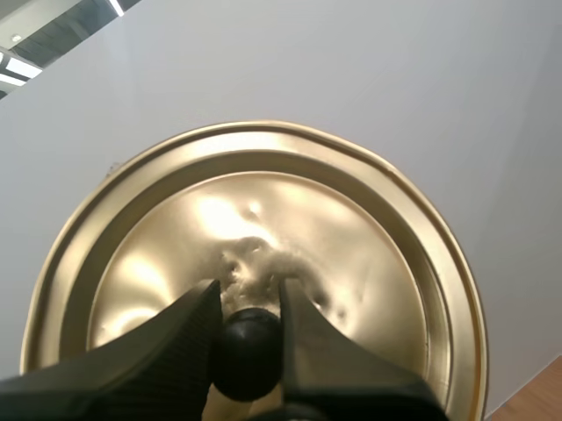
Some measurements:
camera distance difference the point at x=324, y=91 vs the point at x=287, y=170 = 28.5 centimeters
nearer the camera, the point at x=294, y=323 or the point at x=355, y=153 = the point at x=294, y=323
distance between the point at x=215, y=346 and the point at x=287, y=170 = 7.2 centimeters
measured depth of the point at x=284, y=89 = 42.5 centimeters
